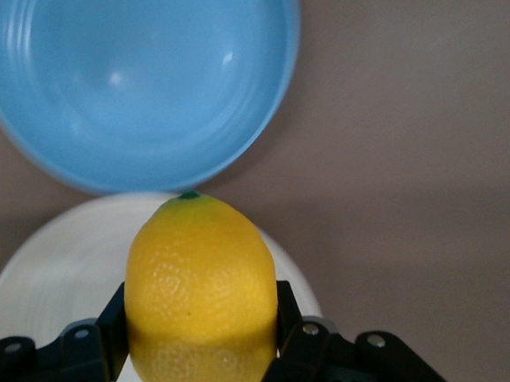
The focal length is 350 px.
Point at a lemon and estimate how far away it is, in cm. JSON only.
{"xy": [201, 288], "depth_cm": 11.0}
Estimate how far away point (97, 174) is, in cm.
22.5
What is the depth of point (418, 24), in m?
0.22
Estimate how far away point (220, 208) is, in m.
0.13
